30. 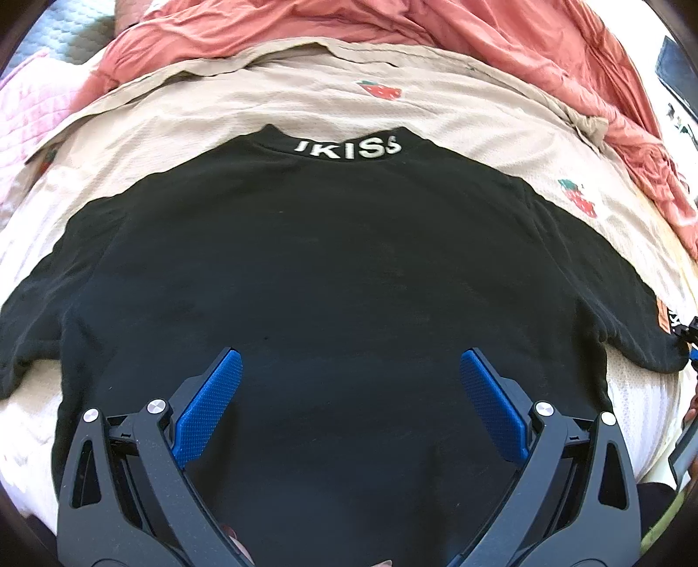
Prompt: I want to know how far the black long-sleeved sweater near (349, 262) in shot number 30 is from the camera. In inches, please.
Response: roughly 6.3 inches

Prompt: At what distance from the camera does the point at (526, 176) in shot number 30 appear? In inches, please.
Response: roughly 9.2 inches

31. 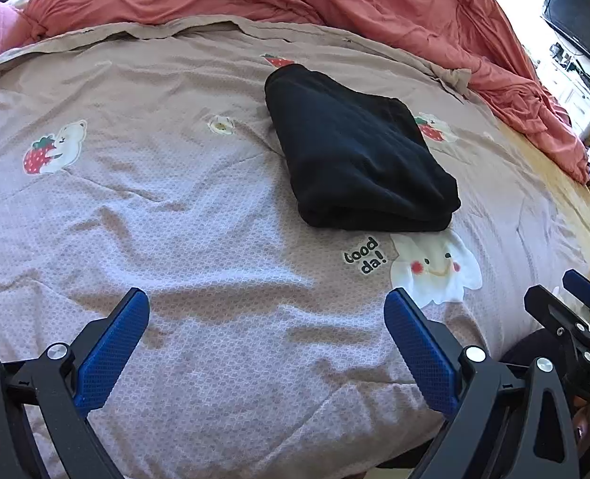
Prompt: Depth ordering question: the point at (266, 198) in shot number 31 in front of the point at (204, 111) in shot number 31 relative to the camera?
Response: yes

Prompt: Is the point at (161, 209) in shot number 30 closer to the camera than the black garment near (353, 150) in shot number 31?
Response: yes

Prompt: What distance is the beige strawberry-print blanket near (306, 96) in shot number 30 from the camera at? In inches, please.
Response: roughly 9.9 inches

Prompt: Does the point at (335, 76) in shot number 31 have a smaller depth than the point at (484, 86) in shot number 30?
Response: no

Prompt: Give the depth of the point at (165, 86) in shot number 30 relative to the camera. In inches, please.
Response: roughly 10.6 inches

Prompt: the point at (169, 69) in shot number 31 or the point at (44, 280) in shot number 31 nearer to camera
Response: the point at (44, 280) in shot number 31

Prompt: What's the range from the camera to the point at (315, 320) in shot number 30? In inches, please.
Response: roughly 5.6 inches

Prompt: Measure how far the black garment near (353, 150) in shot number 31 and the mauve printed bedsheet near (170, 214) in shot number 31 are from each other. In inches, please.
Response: roughly 7.0 inches

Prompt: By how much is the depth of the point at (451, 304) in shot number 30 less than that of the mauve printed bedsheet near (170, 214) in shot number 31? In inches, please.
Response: 3.3 inches

